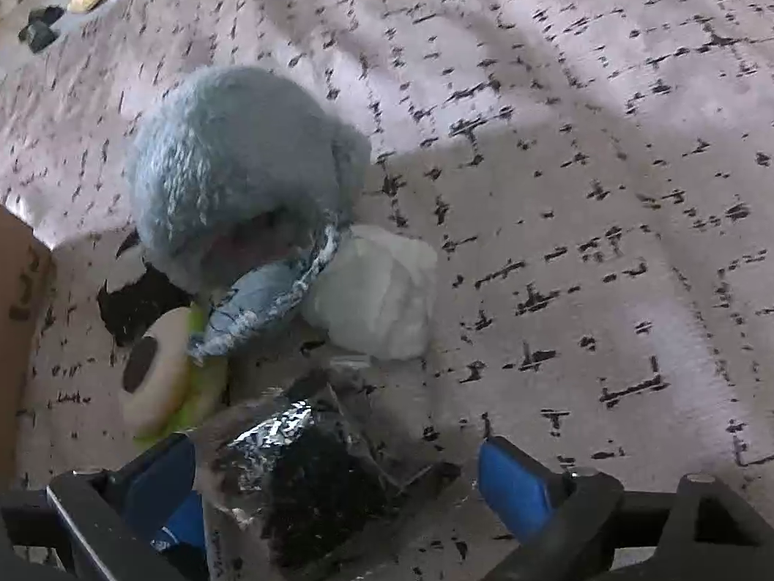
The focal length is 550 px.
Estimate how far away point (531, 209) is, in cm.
20.2
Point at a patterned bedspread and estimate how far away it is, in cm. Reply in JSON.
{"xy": [643, 133], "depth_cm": 20.1}
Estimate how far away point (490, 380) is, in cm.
17.6
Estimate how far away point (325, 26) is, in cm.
31.2
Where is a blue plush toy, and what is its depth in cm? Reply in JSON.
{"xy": [244, 179], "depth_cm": 18.2}
